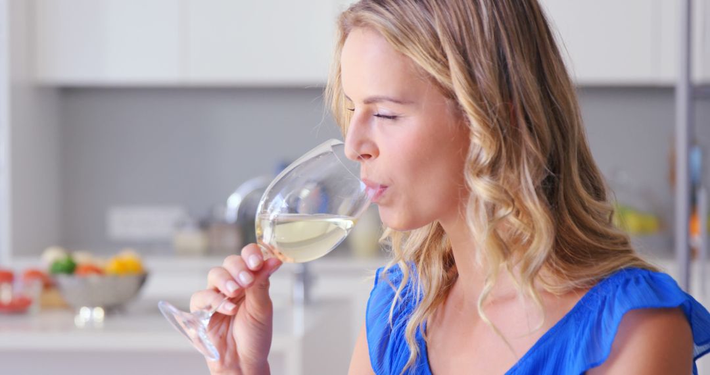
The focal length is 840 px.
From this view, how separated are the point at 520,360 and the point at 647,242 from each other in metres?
2.97

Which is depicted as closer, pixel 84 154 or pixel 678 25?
pixel 678 25

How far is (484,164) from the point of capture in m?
1.07

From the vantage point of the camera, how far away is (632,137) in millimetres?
4168

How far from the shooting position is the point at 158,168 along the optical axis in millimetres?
4434

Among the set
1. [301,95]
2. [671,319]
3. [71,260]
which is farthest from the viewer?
[301,95]

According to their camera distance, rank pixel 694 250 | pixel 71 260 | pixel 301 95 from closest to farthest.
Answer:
pixel 71 260
pixel 694 250
pixel 301 95

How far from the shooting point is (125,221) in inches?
174

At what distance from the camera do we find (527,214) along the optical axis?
3.61 feet

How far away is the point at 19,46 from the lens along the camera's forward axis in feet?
12.9

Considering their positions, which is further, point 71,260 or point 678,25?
point 678,25

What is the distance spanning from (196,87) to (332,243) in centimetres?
345

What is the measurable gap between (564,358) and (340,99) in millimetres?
512

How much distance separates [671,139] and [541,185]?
10.9 ft

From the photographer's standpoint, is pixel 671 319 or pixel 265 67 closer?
pixel 671 319

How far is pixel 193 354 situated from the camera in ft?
7.04

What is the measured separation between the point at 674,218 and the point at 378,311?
10.2 ft

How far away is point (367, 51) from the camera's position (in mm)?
1070

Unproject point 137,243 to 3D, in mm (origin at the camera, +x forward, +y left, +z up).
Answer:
(4375, 1140, -294)

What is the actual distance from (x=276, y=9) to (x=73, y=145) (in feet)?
4.54

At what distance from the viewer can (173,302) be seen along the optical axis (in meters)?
2.53

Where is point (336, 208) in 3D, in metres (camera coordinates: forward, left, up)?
(1.11, 0.02, -0.03)

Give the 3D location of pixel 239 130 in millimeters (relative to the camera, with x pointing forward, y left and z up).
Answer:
(4402, 607, 299)
